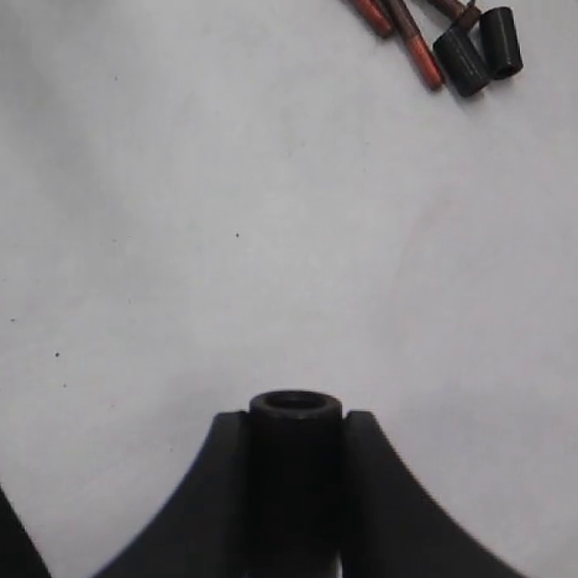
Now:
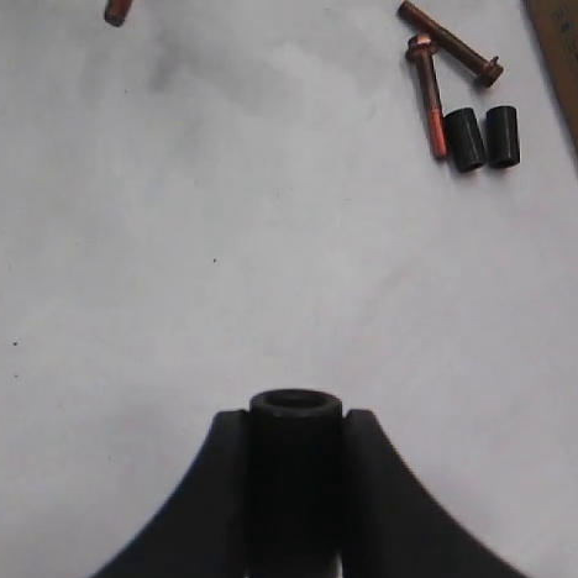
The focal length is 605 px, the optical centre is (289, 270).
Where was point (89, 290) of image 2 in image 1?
[118, 290]
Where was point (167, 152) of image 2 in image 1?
[168, 134]
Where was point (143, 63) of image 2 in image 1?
[126, 46]
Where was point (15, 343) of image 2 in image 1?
[57, 354]
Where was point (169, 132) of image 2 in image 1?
[167, 113]
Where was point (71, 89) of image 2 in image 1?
[59, 89]
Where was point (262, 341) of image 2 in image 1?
[301, 309]
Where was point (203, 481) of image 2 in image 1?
on the gripper
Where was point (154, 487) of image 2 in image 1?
hidden
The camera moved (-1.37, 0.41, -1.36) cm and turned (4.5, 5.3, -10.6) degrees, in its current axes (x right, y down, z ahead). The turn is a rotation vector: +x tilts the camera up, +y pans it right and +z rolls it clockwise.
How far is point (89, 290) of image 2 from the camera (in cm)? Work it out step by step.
Same point in image 1: (118, 290)
Lens distortion: small
Corrected for the turn = (118, 290) rotated by (-4.5, -5.3, 10.6) degrees = (50, 301)
Parallax in x = 50 - 89 = -39 px
Pixels from centre = 50 - 289 = -239 px
Depth = (focal length * move right - pixels from centre * move ahead) / parallax = (605 * (-1.37) - (-239) * (-1.36)) / (-39) = (-828.85 - 325.04) / (-39) = -1153.89 / (-39) = 29.6 cm
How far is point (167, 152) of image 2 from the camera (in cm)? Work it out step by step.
Same point in image 1: (168, 134)
Lens distortion: small
Corrected for the turn = (168, 134) rotated by (-4.5, -5.3, 10.6) degrees = (134, 156)
Parallax in x = 134 - 167 = -33 px
Pixels from centre = 134 - 289 = -155 px
Depth = (focal length * move right - pixels from centre * move ahead) / parallax = (605 * (-1.37) - (-155) * (-1.36)) / (-33) = (-828.85 - 210.8) / (-33) = -1039.65 / (-33) = 31.5 cm
